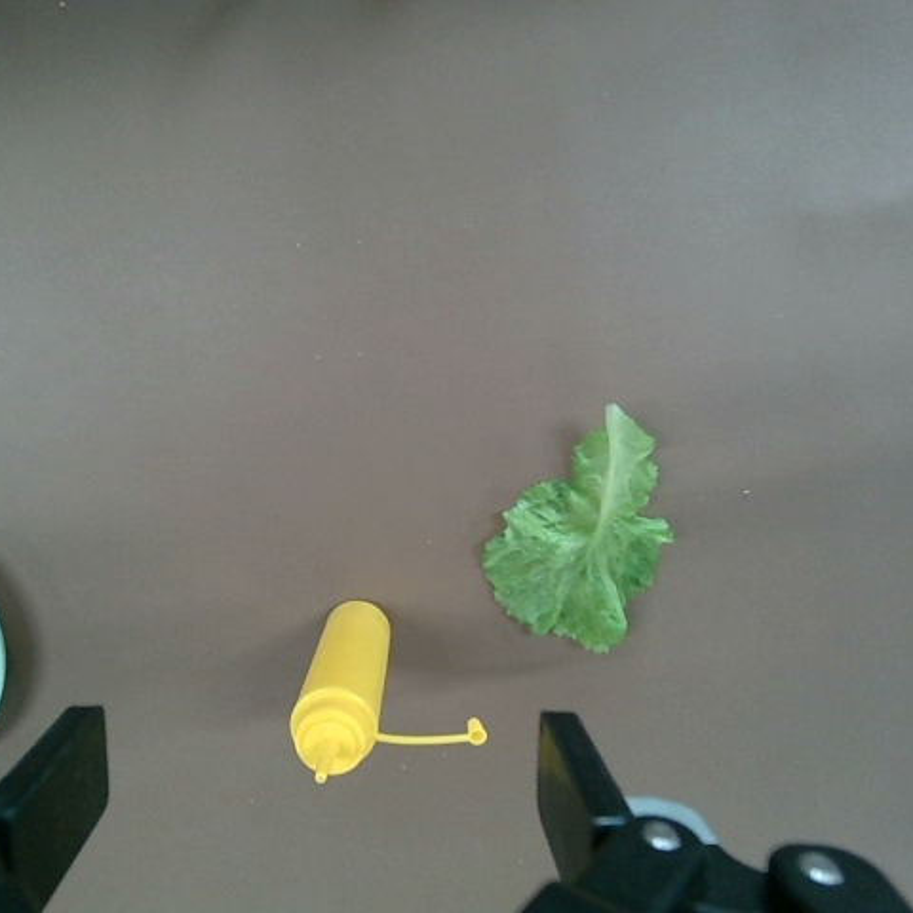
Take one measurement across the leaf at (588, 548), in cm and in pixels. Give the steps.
Actual span ≈ 13.4 cm
Edge pixels: (520, 619), (657, 479)
Span in pixels = √((657 − 520)² + (619 − 479)²) = 196 px
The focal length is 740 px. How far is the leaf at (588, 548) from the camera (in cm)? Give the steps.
Distance from the camera = focal length × actual span ÷ span in pixels = 740 × 13.4 ÷ 196 = 50.6 cm
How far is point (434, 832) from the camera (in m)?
0.559
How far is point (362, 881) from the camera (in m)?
0.570
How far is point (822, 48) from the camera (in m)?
0.447
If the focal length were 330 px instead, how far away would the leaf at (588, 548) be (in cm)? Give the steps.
Distance from the camera = focal length × actual span ÷ span in pixels = 330 × 13.4 ÷ 196 = 22.6 cm
